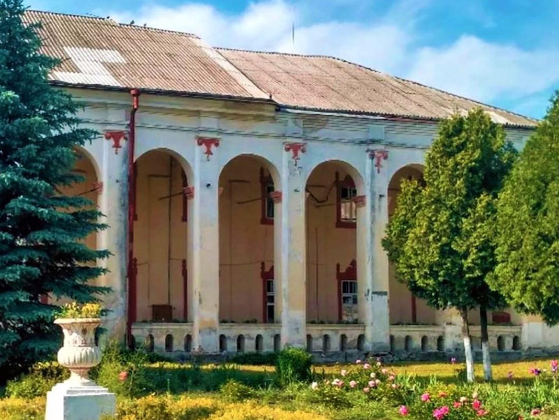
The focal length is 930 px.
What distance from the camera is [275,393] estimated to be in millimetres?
16532

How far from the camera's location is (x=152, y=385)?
16.5 m

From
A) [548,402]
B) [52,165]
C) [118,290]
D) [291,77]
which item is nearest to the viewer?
[548,402]

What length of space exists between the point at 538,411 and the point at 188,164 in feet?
46.7

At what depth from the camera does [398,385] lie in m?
15.7

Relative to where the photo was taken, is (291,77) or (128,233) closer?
(128,233)

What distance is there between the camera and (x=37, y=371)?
54.7 feet

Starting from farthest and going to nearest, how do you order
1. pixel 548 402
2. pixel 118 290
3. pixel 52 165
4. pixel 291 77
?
pixel 291 77, pixel 118 290, pixel 52 165, pixel 548 402

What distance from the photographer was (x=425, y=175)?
22.1 metres

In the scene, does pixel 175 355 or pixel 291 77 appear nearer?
pixel 175 355

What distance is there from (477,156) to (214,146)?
792cm

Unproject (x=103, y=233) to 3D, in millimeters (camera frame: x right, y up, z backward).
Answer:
(-4683, -618, -24611)

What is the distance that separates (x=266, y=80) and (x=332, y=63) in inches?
217

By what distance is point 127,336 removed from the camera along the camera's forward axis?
24.2 meters

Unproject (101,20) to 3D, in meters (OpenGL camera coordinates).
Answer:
(-5.97, 6.32, -31.02)

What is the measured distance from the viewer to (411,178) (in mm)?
29970

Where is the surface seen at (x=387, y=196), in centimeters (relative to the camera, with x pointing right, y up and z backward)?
(342, 42, -2925)

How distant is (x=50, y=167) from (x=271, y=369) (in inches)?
300

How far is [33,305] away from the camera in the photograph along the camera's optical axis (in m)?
17.5

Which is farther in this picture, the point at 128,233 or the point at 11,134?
the point at 128,233

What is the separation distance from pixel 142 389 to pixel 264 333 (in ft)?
34.6

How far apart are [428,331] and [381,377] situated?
11.7 metres

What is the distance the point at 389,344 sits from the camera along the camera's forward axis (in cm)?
2750
